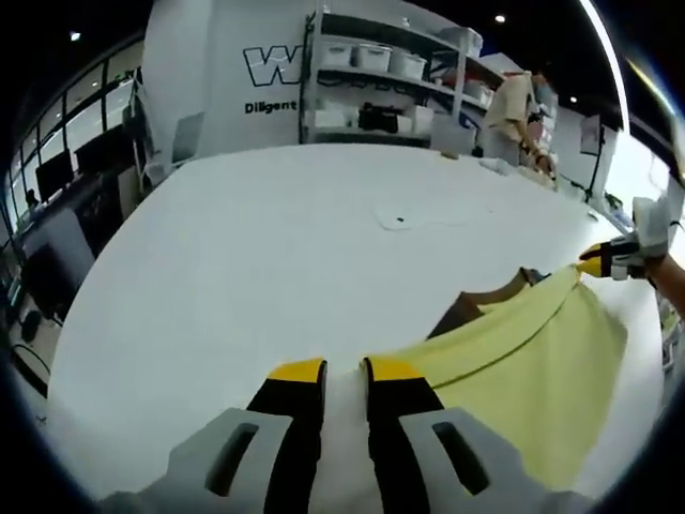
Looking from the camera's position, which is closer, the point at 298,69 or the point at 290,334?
the point at 290,334

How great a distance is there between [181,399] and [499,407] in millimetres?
216

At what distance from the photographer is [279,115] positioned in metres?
1.915

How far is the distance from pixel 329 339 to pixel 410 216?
22.6 cm

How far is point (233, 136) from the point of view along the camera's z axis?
6.079 ft

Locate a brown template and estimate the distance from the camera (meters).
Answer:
(471, 305), 0.180 meters

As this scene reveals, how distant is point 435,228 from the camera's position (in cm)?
29.7

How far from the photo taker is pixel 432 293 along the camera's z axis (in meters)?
0.199

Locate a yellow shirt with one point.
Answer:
(535,353)

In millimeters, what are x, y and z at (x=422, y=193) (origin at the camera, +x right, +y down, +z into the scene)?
(142, -120, 405)

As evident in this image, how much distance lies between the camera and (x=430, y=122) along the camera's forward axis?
182.8 centimetres

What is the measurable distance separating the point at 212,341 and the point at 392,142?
8.712ft

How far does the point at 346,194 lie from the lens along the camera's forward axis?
36.9 centimetres

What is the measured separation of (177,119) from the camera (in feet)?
4.290

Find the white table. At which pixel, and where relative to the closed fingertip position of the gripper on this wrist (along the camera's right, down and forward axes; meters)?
[268,246], offset (-0.085, -0.061, 0.117)

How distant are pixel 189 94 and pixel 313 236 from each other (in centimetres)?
218.2

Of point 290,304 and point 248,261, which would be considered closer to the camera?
point 290,304

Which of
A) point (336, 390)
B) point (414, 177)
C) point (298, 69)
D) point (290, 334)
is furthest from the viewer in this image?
point (298, 69)

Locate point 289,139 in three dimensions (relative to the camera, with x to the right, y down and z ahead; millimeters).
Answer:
(-606, -1223, 2106)

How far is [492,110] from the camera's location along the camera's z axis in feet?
3.396
